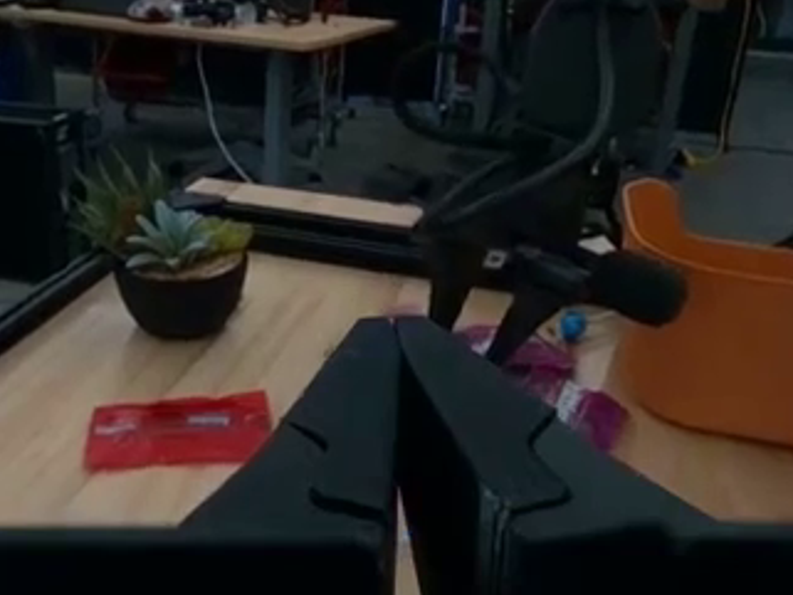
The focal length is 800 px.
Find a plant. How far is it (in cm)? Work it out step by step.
Position in the image: (119, 198)
Edge pixels: (86, 236), (132, 172)
Size in pixels = sqrt((132 - 86)^2 + (236 - 172)^2) = 79 px
Actual size ≈ 5.8 cm
Depth = focal length * actual size / size in pixels = 800 * 5.8 / 79 = 58.7 cm
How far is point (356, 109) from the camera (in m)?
4.012
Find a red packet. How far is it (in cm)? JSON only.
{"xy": [181, 430], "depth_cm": 48.8}
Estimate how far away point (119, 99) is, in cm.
352.1
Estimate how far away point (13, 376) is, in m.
0.546
